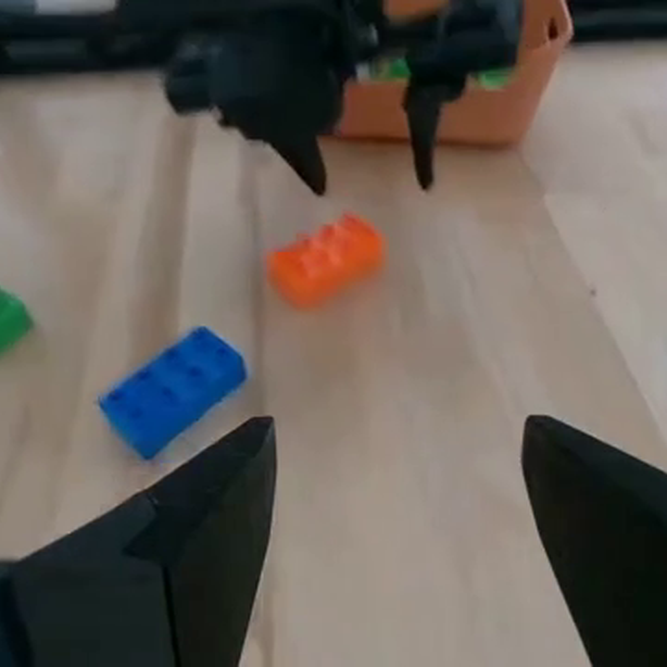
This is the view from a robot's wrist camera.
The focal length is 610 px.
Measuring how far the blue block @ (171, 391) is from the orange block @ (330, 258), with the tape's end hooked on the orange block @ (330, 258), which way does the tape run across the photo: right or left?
left
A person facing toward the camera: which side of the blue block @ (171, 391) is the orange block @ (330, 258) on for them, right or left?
left
